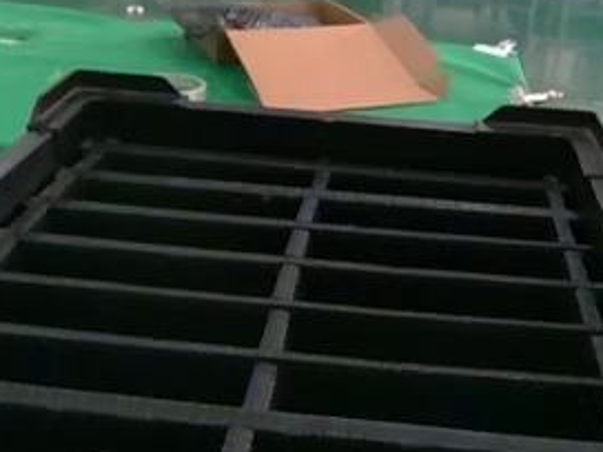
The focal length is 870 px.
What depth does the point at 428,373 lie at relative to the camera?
0.352 metres

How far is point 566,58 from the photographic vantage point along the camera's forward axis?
4052 mm

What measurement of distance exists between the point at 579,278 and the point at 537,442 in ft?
0.421

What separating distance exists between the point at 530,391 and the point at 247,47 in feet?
2.917

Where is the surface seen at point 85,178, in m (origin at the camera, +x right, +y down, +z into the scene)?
(-0.122, -0.028, 0.507)

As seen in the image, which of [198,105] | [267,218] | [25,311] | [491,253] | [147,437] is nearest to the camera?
[147,437]

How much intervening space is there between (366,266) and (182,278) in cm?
8.9

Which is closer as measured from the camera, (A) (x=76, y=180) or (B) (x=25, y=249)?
(B) (x=25, y=249)

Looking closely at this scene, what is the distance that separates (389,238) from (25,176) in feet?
0.641

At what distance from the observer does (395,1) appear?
4756 millimetres

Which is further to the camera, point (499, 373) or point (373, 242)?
point (373, 242)

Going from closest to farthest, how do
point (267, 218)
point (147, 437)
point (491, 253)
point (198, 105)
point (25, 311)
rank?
point (147, 437)
point (25, 311)
point (491, 253)
point (267, 218)
point (198, 105)

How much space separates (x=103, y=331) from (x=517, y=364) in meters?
0.183

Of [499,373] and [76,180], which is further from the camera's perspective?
[76,180]

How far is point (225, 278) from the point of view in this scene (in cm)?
42.7

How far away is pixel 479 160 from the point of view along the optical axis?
1.741 ft

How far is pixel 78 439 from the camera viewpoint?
33.4 cm

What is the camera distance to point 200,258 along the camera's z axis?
429mm

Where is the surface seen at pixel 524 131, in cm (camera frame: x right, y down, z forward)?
(13.7, -5.8, 52.3)

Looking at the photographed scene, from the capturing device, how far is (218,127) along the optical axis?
55.2cm

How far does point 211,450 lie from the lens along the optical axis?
329mm

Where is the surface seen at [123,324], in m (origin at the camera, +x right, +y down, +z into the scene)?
(-0.078, 0.043, 0.400)

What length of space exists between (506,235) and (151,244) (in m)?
0.192
